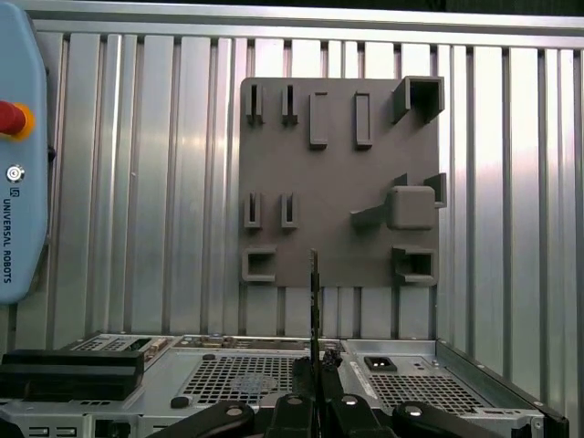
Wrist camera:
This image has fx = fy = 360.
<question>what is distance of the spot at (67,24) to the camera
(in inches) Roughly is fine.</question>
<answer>The depth is 15 in.</answer>
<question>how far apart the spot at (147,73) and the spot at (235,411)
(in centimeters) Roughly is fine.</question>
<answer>The distance is about 37 cm.</answer>
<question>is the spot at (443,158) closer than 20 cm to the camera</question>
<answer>No</answer>
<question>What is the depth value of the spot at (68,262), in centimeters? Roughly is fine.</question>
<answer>Somewhere near 37 cm.</answer>
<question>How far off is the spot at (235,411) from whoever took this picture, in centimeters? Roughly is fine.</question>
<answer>It's about 10 cm away.</answer>
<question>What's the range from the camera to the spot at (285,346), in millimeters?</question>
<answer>334 mm.</answer>
